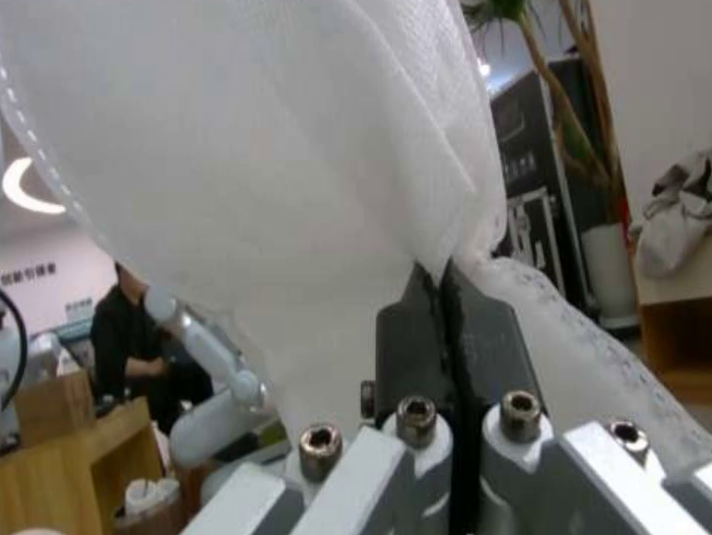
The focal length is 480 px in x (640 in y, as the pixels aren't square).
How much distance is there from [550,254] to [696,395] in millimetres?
1152

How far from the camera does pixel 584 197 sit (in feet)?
8.987

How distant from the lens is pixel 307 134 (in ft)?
0.473

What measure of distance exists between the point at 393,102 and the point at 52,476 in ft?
5.391

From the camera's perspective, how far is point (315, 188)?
148 millimetres

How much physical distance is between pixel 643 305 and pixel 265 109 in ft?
6.039

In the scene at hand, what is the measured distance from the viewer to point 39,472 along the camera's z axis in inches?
56.96

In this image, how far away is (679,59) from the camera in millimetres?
1825

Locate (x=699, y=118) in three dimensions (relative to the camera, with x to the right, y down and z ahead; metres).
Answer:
(1.343, -0.438, 1.787)

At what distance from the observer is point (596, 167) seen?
2657 millimetres

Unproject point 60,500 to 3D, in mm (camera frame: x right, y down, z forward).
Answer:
(-845, 502, 1420)

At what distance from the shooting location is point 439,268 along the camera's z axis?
0.457 feet

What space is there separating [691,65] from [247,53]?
7.190 ft

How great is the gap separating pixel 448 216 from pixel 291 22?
60 millimetres

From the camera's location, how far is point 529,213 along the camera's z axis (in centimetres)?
259.5

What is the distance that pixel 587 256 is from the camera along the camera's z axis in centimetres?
265.6

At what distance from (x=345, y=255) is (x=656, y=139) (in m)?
2.246

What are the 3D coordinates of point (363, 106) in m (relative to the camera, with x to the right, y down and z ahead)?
(0.003, -0.034, 0.137)
